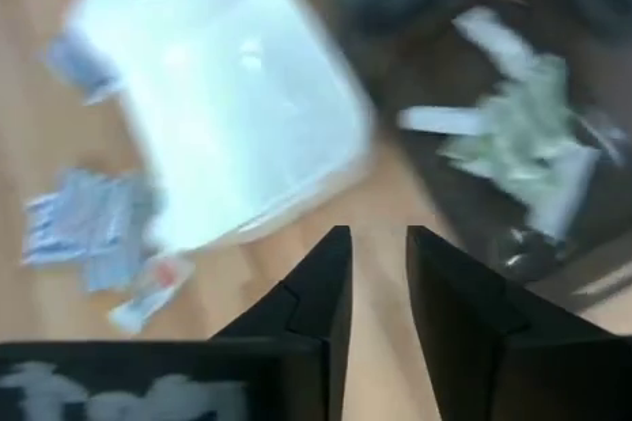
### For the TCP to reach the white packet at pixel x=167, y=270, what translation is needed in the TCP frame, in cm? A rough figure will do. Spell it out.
left fourteen centimetres, down thirteen centimetres, forward eighteen centimetres

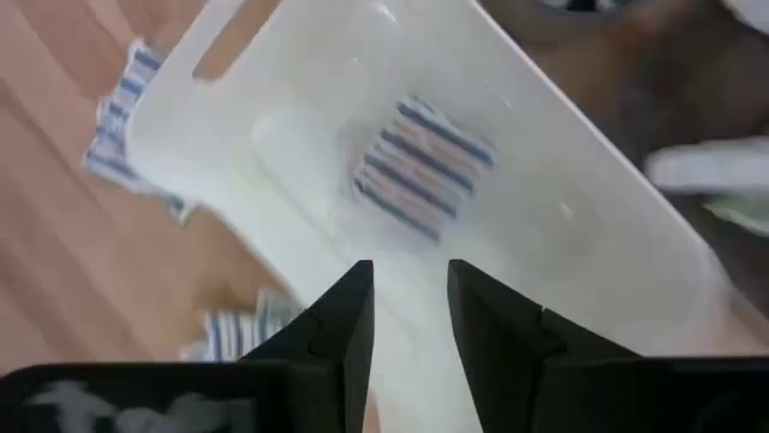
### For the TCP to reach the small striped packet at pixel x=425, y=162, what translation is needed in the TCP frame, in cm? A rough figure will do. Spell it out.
right one centimetre, up one centimetre, forward eleven centimetres

